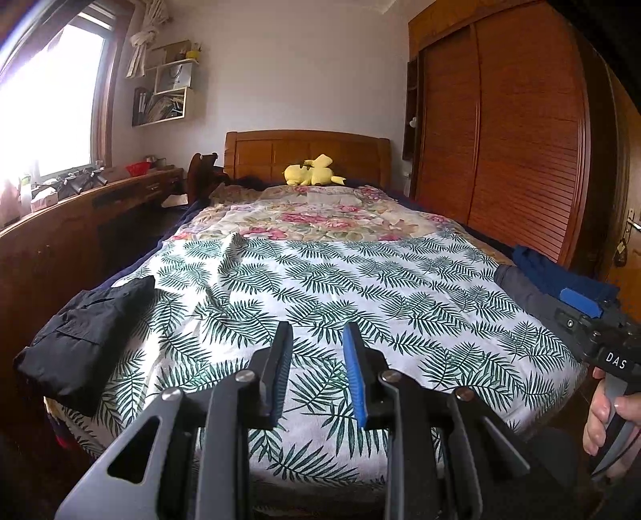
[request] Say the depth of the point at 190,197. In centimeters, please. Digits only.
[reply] 130.7
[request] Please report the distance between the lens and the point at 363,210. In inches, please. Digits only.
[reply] 54.8
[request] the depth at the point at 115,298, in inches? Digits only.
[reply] 14.9
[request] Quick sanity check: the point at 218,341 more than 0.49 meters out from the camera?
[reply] Nope
